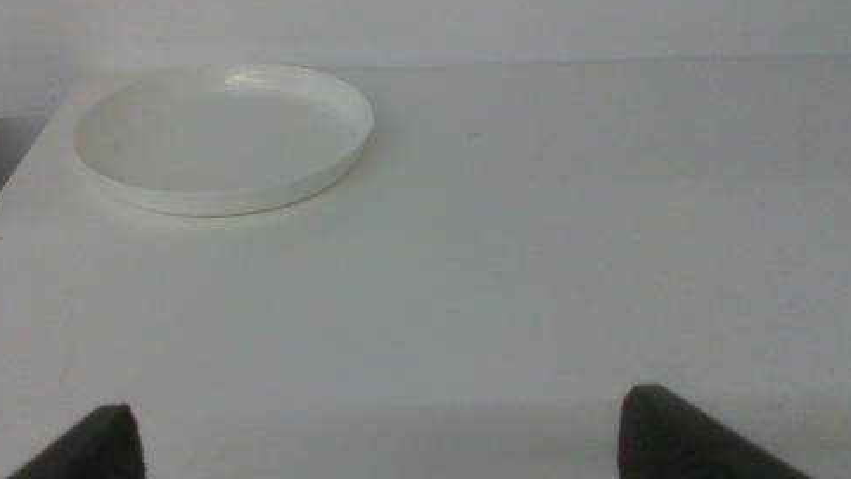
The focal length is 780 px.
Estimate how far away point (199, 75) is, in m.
0.576
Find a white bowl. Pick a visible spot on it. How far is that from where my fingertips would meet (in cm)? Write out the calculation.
Where the fingertips would meet: at (396, 442), depth ≈ 11.9 cm
White bowl: at (215, 140), depth ≈ 51.6 cm
Forward = object depth − fingertip depth = 51.6 − 11.9 = 39.7 cm
Right of the fingertips ≈ -10.7 cm
Down from the fingertips ≈ -10.4 cm
Straight-line distance = √(forward² + right² + down²) = √(39.7² + (-10.7)² + (-10.4)²) = 42.4 cm
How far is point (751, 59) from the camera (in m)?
0.619
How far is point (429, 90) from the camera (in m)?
0.590
